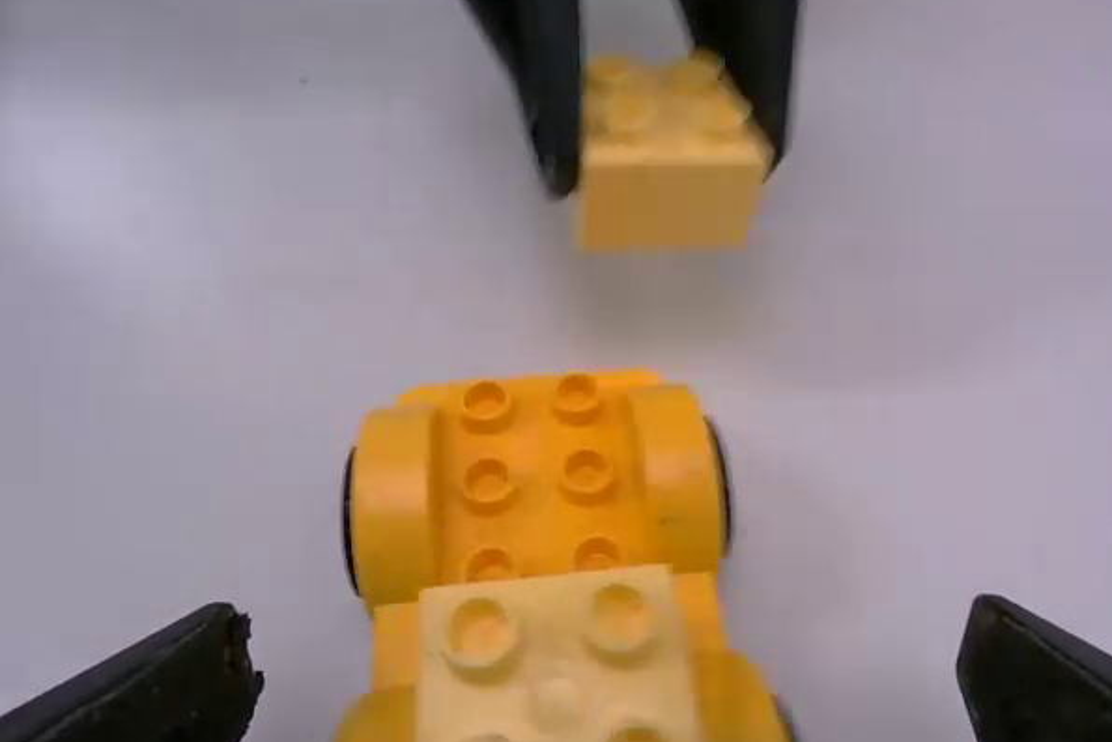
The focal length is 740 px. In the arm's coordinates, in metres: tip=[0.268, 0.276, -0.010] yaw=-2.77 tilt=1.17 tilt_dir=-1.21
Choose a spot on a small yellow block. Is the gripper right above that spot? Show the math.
Small yellow block: pixel (557, 699)
Going straight down, the gripper lands at: (605, 641)
Offset right in the image ≈ -0.006 m
Offset up in the image ≈ -0.010 m
Image right, in the arm's axes = (cos(yaw), sin(yaw)) = (cos(-2.77), sin(-2.77)) = (-0.932, -0.363)
Image up, in the arm's axes = (-sin(yaw), cos(yaw)) = (0.363, -0.932)
Move = offset right × image right + offset up × image up = -0.006 × (-0.932, -0.363) + (-0.010) × (0.363, -0.932) = (0.002, 0.011) m
Goal = tip + move = (0.268, 0.276) + (0.002, 0.011) = (0.270, 0.287) m
Distance to move = √(0.002² + 0.011²) = 0.011 m
Lined up (within 0.02 m)? 0.011 < 0.02, so yes
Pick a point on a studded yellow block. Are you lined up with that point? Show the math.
Studded yellow block: pixel (675, 150)
Going straight down, the gripper lands at: (605, 641)
Offset right in the image ≈ 0.011 m
Offset up in the image ≈ 0.074 m
Image right, in the arm's axes = (cos(yaw), sin(yaw)) = (cos(-2.77), sin(-2.77)) = (-0.932, -0.363)
Image up, in the arm's axes = (-sin(yaw), cos(yaw)) = (0.363, -0.932)
Move = offset right × image right + offset up × image up = 0.011 × (-0.932, -0.363) + 0.074 × (0.363, -0.932) = (0.017, -0.073) m
Goal = tip + move = (0.268, 0.276) + (0.017, -0.073) = (0.285, 0.203) m
Distance to move = √(0.017² + (-0.073)²) = 0.075 m
Lined up (within 0.02 m)? 0.075 ≥ 0.02, so no
